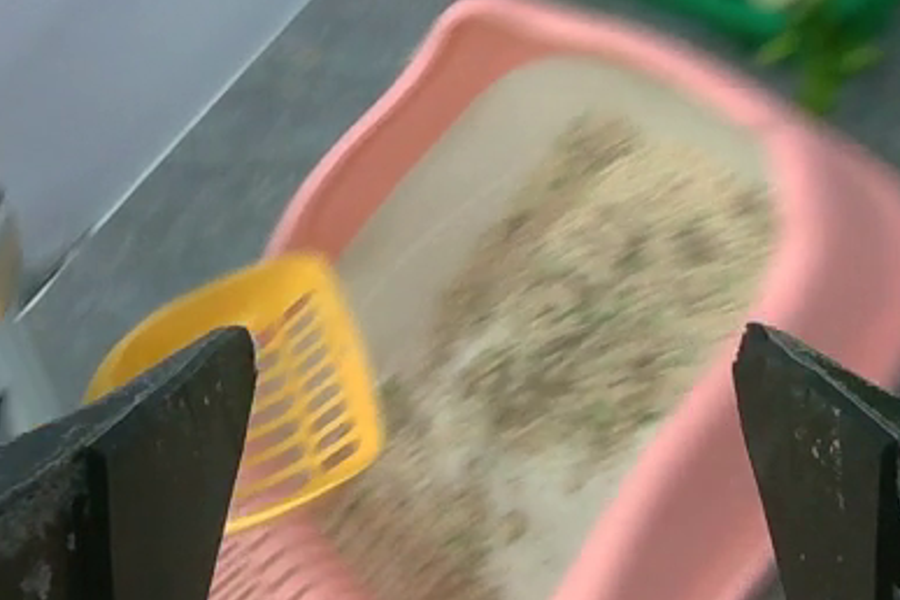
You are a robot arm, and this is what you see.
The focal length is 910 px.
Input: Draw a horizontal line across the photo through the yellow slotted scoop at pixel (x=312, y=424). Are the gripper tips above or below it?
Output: above
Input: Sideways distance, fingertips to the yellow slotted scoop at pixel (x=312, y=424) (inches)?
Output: left by 2.8 inches
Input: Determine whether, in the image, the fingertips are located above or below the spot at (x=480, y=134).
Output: below
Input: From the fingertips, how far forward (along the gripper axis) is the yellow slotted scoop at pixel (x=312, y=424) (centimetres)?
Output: roughly 9.0 centimetres
